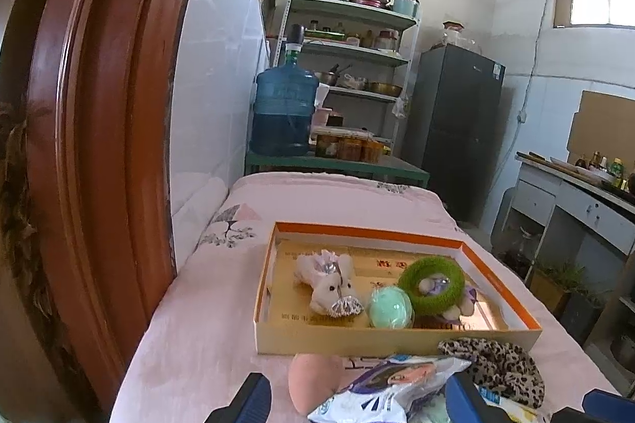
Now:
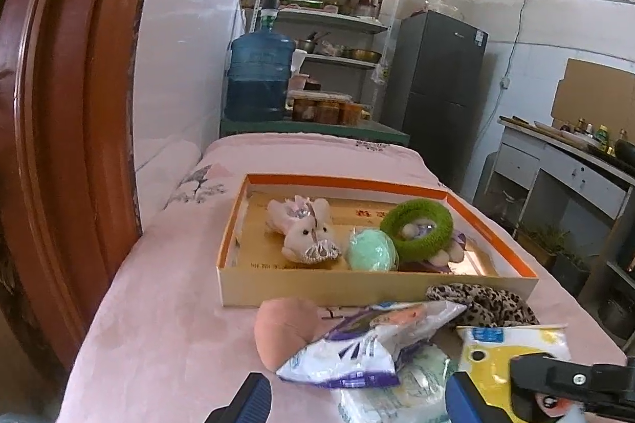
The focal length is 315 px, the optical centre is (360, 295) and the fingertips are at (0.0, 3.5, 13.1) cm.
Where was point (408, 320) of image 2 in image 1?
[420, 378]
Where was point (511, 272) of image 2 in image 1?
[517, 323]
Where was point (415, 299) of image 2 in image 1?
[428, 352]
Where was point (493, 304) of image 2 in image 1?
[497, 357]
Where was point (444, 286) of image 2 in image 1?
[454, 342]
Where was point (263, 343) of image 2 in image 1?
[297, 395]
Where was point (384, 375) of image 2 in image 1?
out of view
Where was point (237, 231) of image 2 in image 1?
[268, 281]
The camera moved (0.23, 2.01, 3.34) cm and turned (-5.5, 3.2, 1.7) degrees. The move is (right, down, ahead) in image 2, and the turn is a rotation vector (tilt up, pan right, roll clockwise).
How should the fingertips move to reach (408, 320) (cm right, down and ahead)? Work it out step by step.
In image 1: (420, 378)
Lens distortion: too large to triangulate
Depth by eye ≈ 16.7 cm
Right of the camera = (x − centre x) × depth / focal length = (408 − 360) × 16.7 / 315 = 2.5 cm
Down from the camera = (y − centre y) × depth / focal length = (320 − 295) × 16.7 / 315 = 1.3 cm
From the fingertips = (right, down, depth) − fingertips = (2.5, 1.3, 16.7) − (0.0, 3.5, 13.1) = (2.5, -2.2, 3.6) cm
If I closed now, would that point be between the fingertips? no
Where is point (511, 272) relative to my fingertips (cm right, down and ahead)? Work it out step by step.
In image 1: (517, 323)
Lens distortion: too large to triangulate
Depth by eye ≈ 32.5 cm
Right of the camera ≈ 17.0 cm
Down from the camera ≈ -2.6 cm
From the fingertips = (right, down, depth) − fingertips = (17.0, -2.6, 32.5) − (0.0, 3.5, 13.1) = (17.0, -6.1, 19.4) cm
If I closed now, would that point be between the fingertips? no
